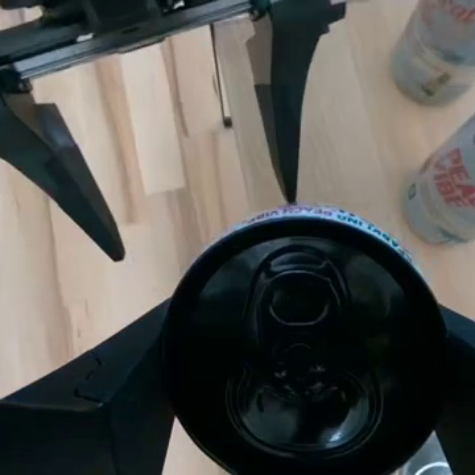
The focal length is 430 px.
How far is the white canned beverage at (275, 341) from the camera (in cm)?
8.5
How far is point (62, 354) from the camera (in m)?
0.394
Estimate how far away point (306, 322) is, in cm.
8.5
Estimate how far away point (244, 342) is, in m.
0.086
